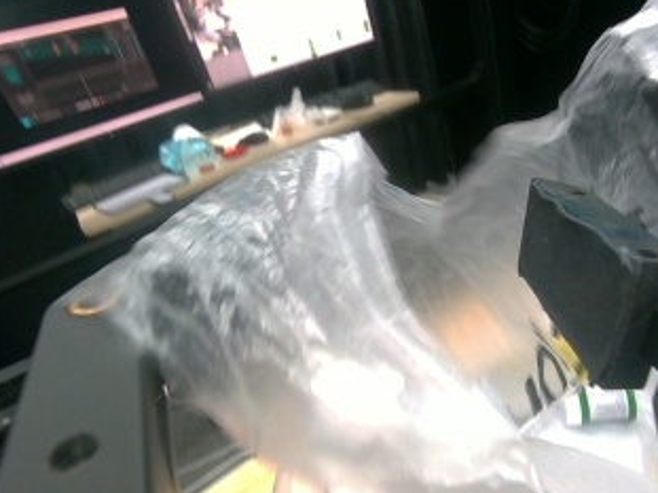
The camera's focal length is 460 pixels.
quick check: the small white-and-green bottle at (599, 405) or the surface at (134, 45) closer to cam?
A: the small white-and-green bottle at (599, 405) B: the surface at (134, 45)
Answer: A
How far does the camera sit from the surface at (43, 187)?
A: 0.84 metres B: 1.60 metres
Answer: B
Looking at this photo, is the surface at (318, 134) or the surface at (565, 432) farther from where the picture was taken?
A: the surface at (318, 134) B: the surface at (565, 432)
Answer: A
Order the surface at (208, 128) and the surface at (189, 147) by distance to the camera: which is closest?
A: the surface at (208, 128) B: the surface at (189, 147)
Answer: B
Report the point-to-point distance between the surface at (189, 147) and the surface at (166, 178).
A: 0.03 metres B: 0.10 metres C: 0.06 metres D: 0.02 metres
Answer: B
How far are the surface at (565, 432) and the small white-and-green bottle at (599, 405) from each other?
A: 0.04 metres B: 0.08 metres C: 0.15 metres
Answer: A
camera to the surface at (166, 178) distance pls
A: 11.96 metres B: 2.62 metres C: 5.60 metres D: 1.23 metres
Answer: D
